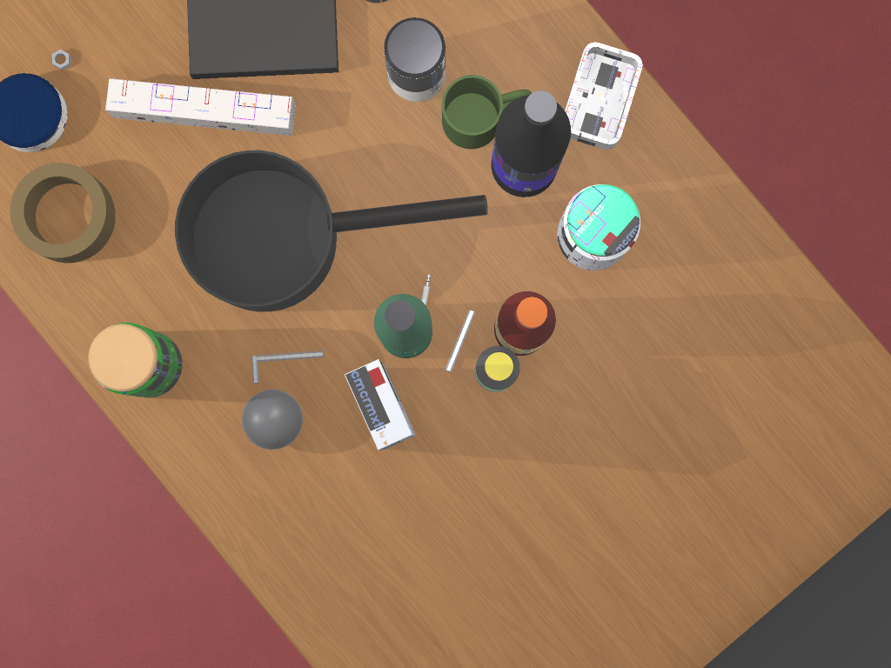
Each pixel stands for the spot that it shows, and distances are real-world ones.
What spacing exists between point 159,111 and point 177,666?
1121mm

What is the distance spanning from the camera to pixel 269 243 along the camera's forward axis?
1.723 metres

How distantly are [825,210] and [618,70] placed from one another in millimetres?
911

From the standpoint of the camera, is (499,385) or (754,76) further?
(754,76)

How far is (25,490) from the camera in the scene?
2500 millimetres

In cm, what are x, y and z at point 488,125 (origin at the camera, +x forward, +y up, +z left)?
(173.2, 23.8, -4.9)

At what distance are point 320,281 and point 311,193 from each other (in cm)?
10.5

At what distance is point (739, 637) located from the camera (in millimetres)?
1692

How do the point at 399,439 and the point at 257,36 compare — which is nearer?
the point at 399,439

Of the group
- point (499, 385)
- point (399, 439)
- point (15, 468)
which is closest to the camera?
point (399, 439)

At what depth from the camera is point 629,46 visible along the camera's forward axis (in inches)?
100.46

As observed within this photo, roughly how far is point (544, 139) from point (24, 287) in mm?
631

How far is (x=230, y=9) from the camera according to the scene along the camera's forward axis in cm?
172.2

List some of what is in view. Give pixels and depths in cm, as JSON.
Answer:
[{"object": "can", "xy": [415, 59], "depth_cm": 161.8}, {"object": "nut", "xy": [65, 63], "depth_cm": 173.1}]

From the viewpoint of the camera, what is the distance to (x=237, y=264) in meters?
1.721

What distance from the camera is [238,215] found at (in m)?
1.725

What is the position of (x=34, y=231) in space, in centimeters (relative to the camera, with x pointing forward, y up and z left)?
(170.1, 11.4, 46.0)

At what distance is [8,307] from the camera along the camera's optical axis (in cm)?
252.1
